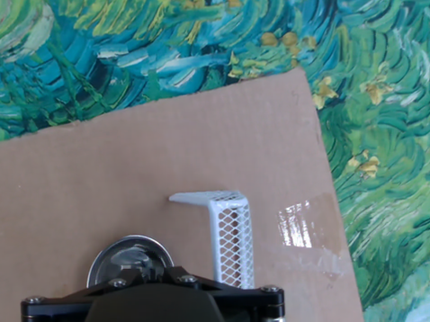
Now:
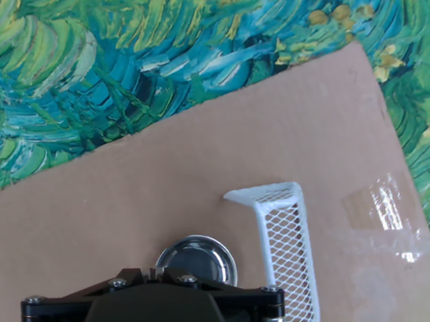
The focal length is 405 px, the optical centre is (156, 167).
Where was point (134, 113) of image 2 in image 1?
[85, 100]
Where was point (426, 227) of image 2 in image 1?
[347, 249]
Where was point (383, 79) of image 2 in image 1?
[319, 107]
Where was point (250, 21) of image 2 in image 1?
[209, 30]
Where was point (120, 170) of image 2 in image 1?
[64, 157]
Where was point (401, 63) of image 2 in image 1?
[335, 95]
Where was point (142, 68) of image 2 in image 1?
[99, 54]
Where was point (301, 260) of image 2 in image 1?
[237, 271]
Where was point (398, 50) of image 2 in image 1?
[333, 83]
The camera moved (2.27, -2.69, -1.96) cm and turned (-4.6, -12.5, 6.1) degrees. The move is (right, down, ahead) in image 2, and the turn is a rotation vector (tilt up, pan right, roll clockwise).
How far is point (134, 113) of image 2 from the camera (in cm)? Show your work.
In image 1: (85, 100)
Lens distortion: small
Corrected for the turn = (85, 100) rotated by (4.6, 12.5, -6.1) degrees = (165, 71)
Parallax in y = 71 - 113 = -42 px
Pixels from centre = 71 - 167 = -96 px
Depth = (focal length * move down - pixels from centre * move ahead) / parallax = (405 * (-2.69) - (-96) * (-1.96)) / (-42) = (-1089.45 - 188.16) / (-42) = -1277.61 / (-42) = 30.4 cm
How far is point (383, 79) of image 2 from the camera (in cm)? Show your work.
In image 1: (319, 107)
Lens distortion: small
Corrected for the turn = (319, 107) rotated by (4.6, 12.5, -6.1) degrees = (427, 39)
Parallax in x = 427 - 383 = 44 px
Pixels from centre = 427 - 156 = 271 px
Depth = (focal length * move right - pixels from centre * move ahead) / parallax = (405 * 2.27 - 271 * (-1.96)) / 44 = (919.35 - (-531.16)) / 44 = 1450.51 / 44 = 33.0 cm
